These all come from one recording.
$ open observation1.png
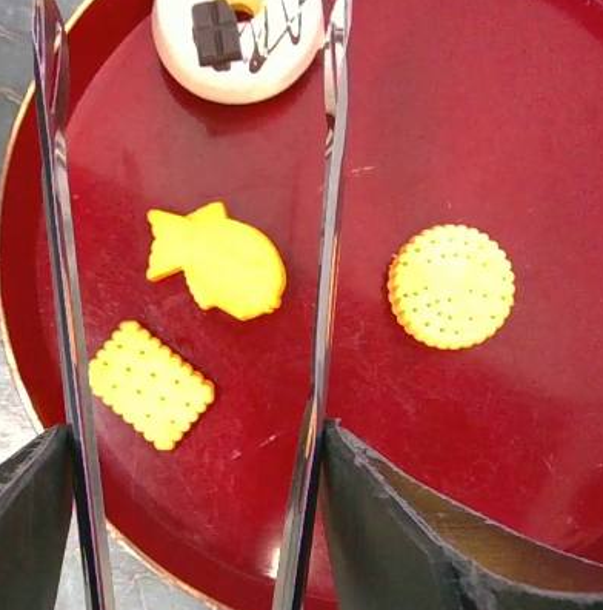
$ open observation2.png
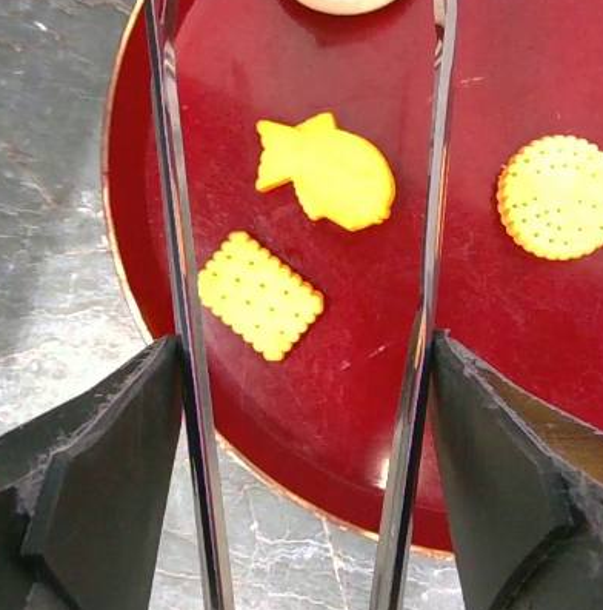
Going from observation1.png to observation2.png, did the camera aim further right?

No.

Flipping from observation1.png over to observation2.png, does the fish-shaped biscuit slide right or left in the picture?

Right.

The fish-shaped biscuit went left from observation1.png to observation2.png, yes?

No.

